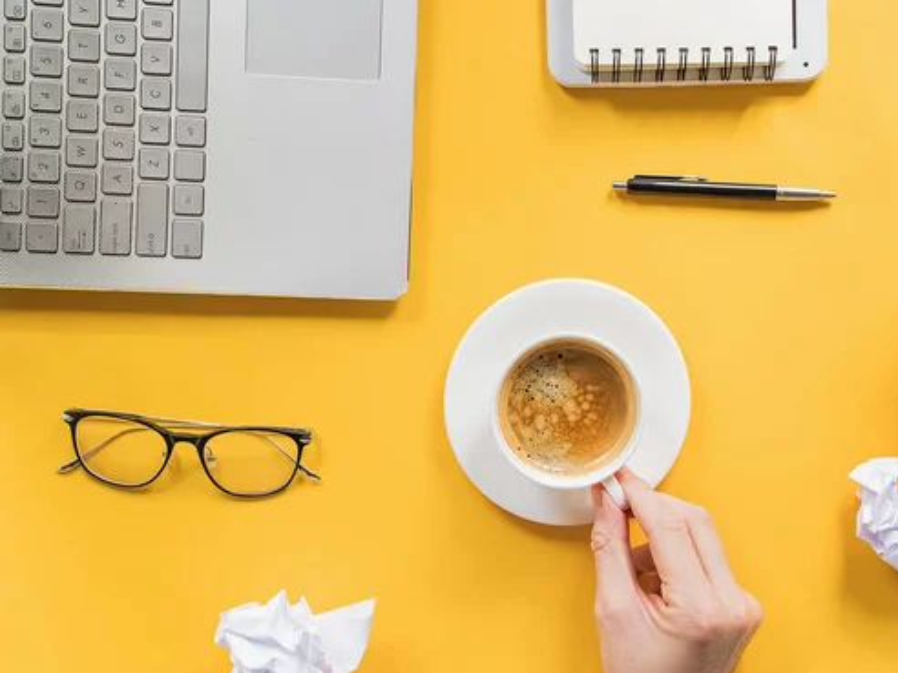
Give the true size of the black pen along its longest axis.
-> 5 inches
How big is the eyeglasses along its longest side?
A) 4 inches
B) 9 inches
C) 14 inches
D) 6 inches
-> D
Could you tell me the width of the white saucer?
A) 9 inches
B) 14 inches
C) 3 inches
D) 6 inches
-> D
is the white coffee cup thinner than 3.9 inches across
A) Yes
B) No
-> A
